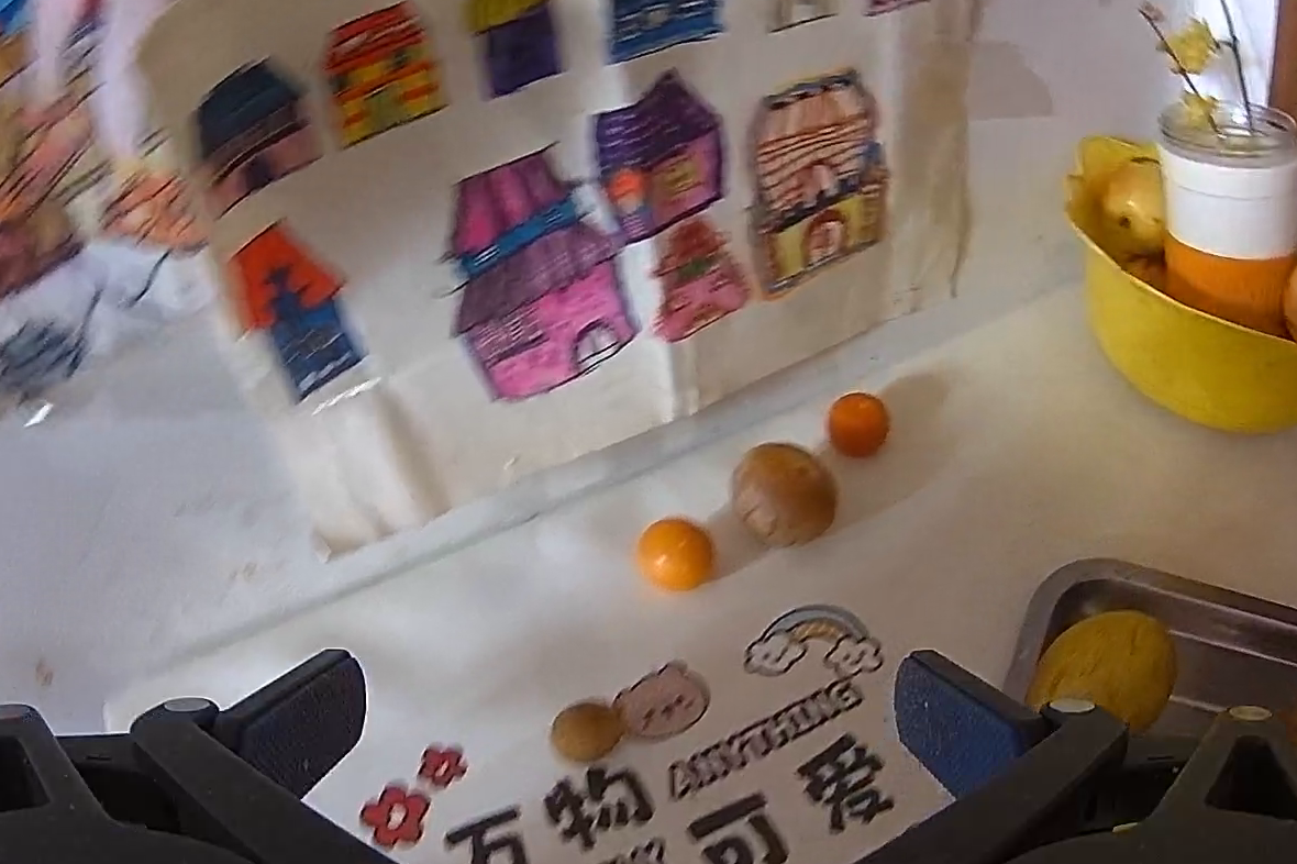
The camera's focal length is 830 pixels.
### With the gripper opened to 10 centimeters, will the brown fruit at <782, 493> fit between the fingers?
Yes

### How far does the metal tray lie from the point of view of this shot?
Its depth is about 28.8 centimeters.

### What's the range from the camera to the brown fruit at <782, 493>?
Looks like 36.6 centimeters.

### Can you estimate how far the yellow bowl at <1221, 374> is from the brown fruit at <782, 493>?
About 23.6 centimeters apart.

